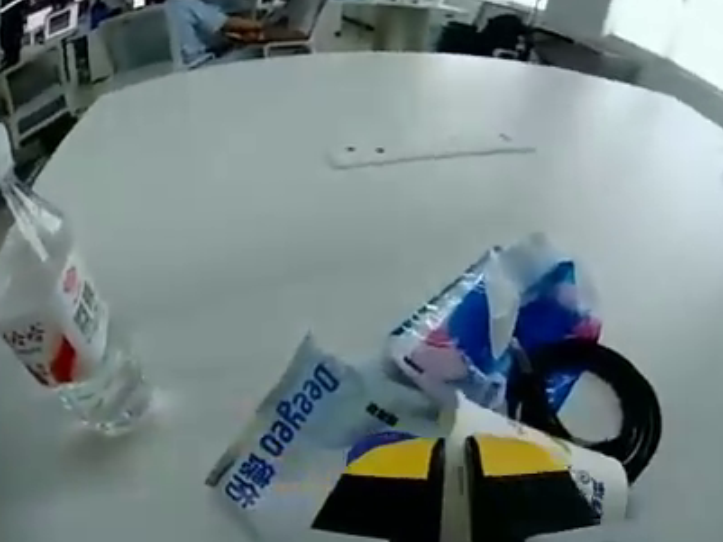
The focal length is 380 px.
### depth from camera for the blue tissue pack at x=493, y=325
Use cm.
18.0

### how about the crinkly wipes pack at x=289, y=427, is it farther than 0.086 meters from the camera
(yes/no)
yes

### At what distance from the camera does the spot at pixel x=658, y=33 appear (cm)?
152.3

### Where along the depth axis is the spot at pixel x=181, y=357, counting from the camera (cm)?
23.0

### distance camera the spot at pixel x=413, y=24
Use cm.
279.5

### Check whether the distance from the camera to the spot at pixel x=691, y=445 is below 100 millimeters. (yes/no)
no

